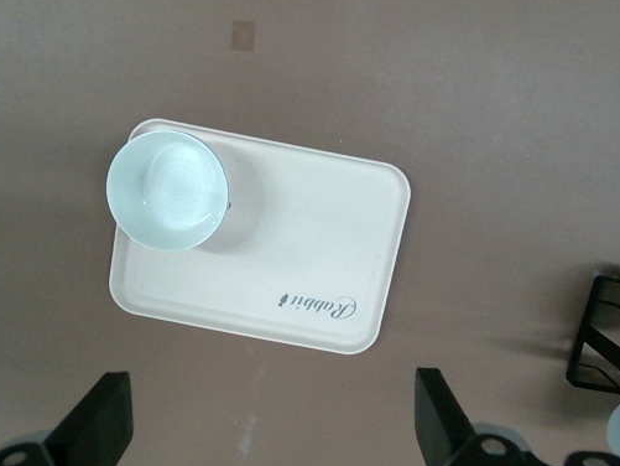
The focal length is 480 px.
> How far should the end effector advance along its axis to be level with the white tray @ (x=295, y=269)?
Around 36.9 cm
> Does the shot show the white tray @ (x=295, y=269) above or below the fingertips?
Above
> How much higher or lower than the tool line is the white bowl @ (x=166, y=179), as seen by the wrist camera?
Up 5.1 cm
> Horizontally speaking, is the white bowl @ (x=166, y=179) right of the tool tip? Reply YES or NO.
NO
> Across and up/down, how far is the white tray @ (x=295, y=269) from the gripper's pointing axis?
Left 0.2 cm, down 5.1 cm
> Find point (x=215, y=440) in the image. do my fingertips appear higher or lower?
Higher
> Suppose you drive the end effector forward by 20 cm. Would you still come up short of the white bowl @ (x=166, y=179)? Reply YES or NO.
YES
